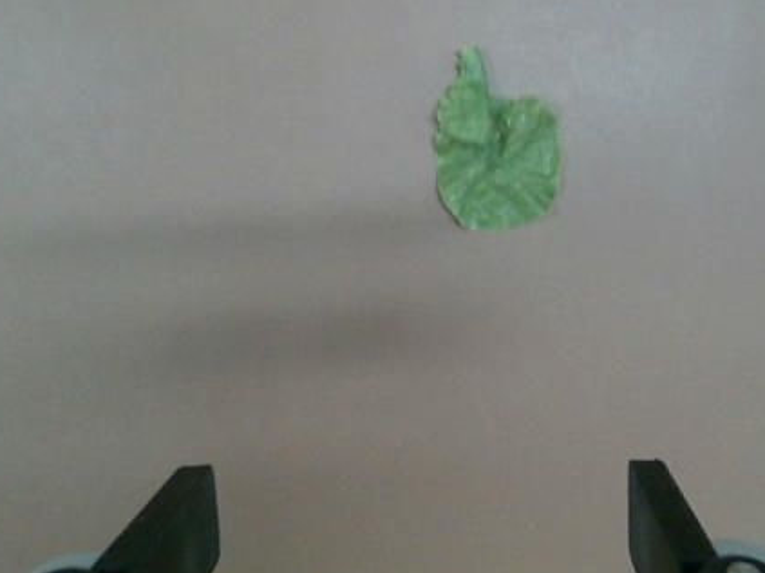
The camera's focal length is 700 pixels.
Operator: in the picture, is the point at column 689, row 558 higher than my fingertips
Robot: No.
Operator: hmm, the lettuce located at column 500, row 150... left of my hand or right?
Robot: Should be right.
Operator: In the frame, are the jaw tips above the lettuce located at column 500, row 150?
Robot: No.
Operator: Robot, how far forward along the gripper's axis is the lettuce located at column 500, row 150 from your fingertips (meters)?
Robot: About 0.415 m, forward only.
